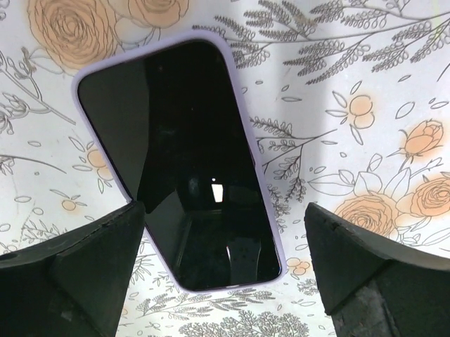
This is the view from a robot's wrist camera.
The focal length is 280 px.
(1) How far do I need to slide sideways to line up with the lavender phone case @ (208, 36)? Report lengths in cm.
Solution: 0.6 cm to the left
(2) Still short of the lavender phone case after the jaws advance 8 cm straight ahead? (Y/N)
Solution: N
